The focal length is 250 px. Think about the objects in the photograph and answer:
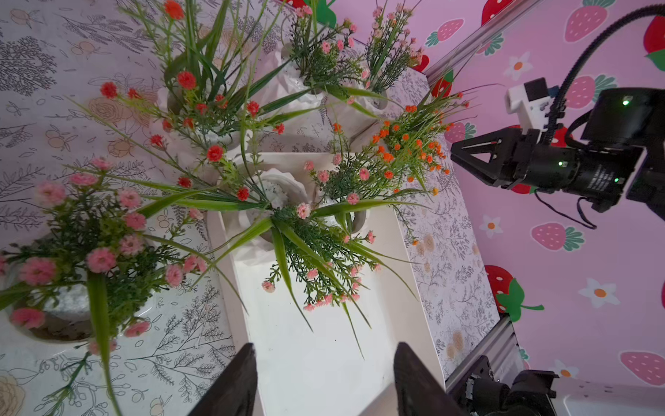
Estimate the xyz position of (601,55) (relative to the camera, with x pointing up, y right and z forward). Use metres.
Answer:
(0.306, 0.576, 0.541)

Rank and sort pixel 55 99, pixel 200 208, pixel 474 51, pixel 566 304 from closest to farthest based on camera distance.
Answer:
pixel 200 208
pixel 55 99
pixel 566 304
pixel 474 51

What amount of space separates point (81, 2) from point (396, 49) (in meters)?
0.390

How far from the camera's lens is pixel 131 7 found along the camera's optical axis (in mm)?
292

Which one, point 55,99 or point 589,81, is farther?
point 589,81

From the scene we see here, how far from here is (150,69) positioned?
0.287 m

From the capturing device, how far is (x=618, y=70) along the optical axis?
1.722ft

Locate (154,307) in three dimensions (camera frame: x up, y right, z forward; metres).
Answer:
(-0.090, -0.171, 0.231)

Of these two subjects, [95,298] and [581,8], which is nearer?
[95,298]

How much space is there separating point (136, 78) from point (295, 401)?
39.0 cm

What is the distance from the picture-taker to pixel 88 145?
23.4 cm

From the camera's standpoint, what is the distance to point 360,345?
356 millimetres

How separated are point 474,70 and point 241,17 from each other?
646 millimetres

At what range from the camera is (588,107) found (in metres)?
0.558

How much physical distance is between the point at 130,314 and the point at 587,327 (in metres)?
0.862

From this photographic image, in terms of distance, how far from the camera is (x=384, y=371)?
1.215 feet

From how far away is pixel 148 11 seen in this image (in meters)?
0.303
